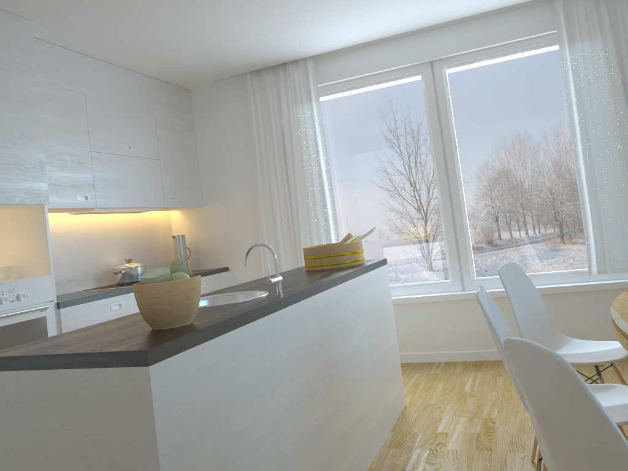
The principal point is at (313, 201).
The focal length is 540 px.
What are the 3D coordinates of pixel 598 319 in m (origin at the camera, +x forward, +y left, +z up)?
(4.00, -2.10, -0.87)

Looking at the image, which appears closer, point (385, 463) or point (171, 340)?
point (171, 340)

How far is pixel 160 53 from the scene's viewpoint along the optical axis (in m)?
4.23

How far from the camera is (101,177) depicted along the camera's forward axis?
4038 millimetres

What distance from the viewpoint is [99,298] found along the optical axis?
359cm

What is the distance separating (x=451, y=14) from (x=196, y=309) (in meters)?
3.38

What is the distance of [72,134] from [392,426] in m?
2.88

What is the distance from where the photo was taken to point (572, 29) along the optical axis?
13.3 feet

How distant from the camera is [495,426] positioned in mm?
2969

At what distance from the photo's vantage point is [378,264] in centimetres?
333

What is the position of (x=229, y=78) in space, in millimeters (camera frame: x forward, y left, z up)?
(5146, 800, 1161)

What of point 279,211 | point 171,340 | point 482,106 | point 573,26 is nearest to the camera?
point 171,340

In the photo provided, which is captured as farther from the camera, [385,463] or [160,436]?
[385,463]

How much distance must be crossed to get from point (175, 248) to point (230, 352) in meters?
3.61

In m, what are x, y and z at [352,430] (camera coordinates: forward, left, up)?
(2.53, -0.18, -1.07)

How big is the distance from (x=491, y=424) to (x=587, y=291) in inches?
61.9

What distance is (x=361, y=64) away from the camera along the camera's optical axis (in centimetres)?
468

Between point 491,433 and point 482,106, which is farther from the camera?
point 482,106

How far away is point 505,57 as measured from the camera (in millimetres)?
4339

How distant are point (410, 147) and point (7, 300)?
124 inches

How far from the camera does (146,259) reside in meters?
4.98

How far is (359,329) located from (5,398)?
1.72 m

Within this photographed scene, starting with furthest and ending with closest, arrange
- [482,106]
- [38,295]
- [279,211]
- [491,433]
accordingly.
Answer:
[279,211]
[482,106]
[38,295]
[491,433]
